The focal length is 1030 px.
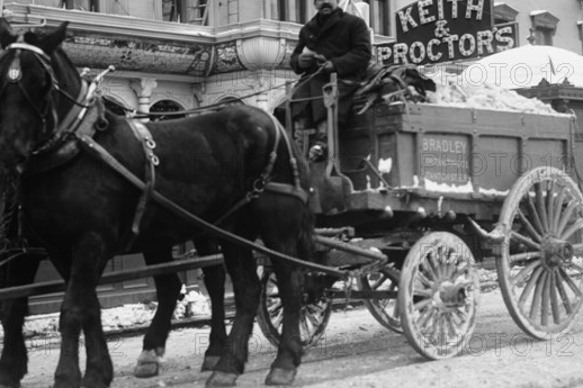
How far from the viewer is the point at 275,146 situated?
8120 mm

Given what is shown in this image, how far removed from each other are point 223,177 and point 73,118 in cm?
135

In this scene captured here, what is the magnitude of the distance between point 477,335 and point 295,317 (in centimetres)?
297

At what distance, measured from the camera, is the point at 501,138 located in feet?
32.9

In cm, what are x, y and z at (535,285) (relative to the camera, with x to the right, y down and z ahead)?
(234, 88, 990)

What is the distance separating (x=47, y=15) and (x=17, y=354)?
10211mm

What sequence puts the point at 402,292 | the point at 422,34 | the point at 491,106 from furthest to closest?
1. the point at 422,34
2. the point at 491,106
3. the point at 402,292

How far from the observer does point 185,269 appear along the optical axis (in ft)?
25.8

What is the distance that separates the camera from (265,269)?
9.75 meters

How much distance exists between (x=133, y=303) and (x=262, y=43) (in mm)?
6023

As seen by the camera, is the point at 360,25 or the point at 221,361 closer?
the point at 221,361

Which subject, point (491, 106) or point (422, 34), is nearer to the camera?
point (491, 106)

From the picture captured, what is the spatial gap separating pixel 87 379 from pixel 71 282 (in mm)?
774

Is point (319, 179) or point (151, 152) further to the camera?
point (319, 179)

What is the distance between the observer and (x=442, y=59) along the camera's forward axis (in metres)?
17.5

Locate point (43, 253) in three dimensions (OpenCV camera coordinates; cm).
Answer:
(-179, 43, 747)

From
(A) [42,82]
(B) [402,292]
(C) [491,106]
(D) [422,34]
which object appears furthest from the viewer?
(D) [422,34]

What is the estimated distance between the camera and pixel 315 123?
9468 mm

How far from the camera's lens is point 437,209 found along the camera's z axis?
9241 millimetres

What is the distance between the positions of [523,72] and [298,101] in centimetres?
1080

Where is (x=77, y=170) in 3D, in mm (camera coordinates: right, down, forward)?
(-1422, -157, 6867)

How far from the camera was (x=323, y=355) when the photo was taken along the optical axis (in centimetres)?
950

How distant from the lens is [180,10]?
1947 cm
